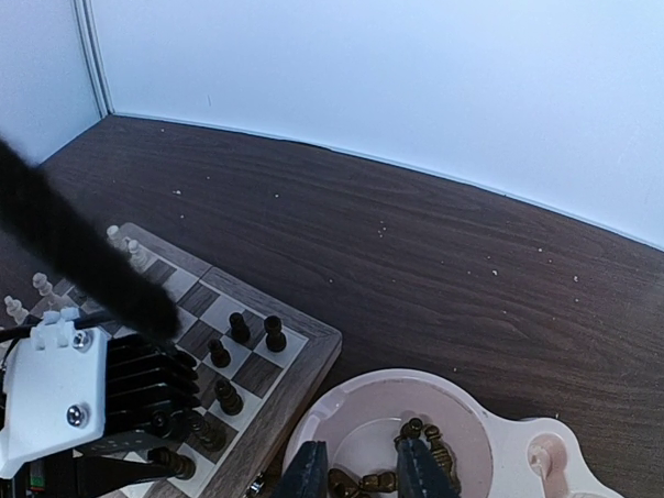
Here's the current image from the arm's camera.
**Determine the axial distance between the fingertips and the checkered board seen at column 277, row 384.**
0.145 m

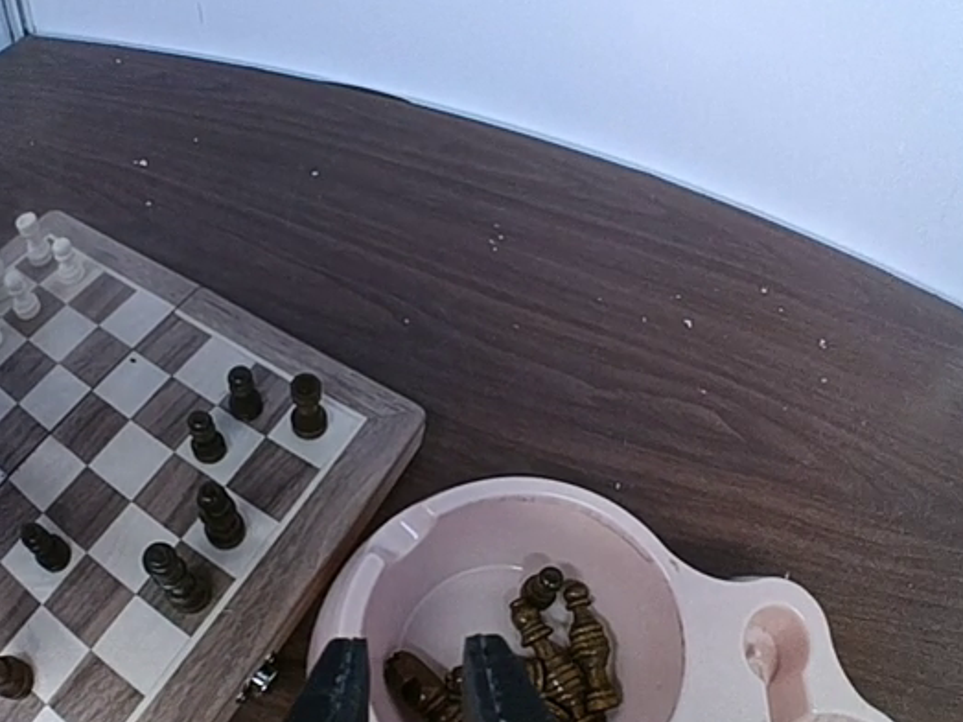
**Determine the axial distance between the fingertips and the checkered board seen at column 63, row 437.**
0.157 m

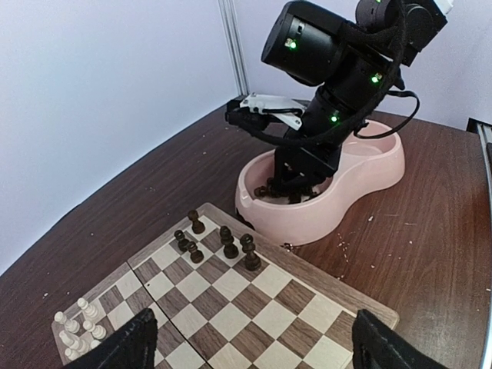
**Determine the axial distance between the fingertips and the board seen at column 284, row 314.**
0.092 m

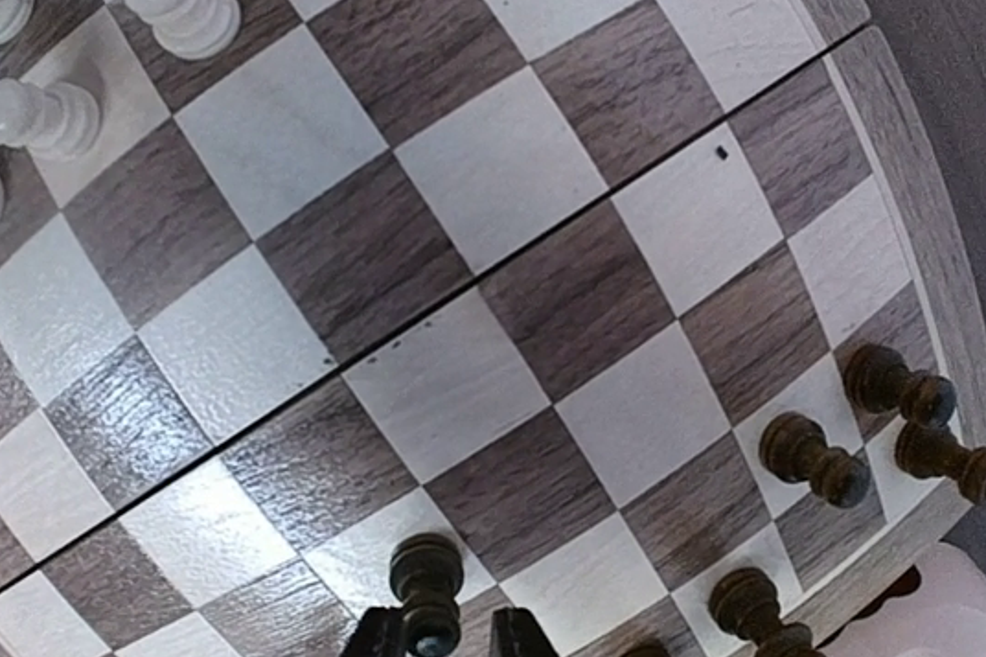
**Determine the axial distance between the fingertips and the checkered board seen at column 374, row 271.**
0.045 m

